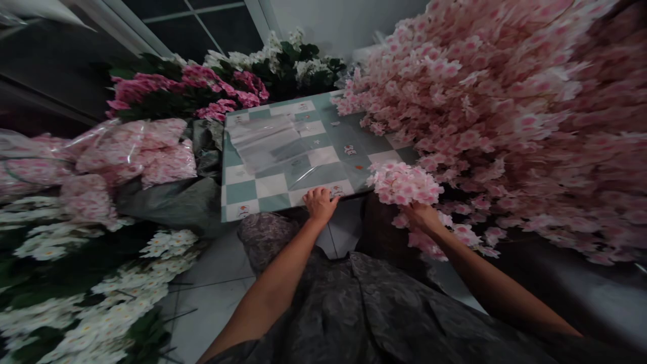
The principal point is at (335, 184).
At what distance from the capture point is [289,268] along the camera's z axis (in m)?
0.296

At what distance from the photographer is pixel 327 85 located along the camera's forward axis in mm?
974

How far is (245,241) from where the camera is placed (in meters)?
0.415

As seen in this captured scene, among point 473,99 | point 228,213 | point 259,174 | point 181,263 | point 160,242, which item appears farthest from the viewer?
point 181,263

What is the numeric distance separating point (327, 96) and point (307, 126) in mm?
273

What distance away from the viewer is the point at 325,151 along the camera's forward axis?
23.31 inches

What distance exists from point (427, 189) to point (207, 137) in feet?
2.843

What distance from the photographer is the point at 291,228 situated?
0.497 meters

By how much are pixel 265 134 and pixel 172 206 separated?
0.518 m

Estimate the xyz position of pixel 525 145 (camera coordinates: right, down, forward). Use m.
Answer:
(0.446, -0.120, 0.374)

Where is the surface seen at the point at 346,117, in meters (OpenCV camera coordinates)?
(0.050, -0.392, 0.702)

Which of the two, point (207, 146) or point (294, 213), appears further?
point (294, 213)

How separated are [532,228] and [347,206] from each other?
0.701 m

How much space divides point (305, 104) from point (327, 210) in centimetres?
67.2

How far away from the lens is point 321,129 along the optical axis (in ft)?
2.148

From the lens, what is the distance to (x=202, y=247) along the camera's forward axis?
85.9cm

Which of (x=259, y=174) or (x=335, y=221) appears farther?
(x=335, y=221)

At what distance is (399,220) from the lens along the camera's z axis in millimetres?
403

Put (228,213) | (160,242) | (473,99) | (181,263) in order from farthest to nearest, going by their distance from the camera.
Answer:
(181,263)
(160,242)
(228,213)
(473,99)

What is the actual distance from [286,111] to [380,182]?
0.643 metres

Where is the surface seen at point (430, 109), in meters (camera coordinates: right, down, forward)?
(0.303, -0.316, 0.511)

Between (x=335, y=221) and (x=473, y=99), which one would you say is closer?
(x=473, y=99)

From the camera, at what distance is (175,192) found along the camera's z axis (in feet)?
2.030
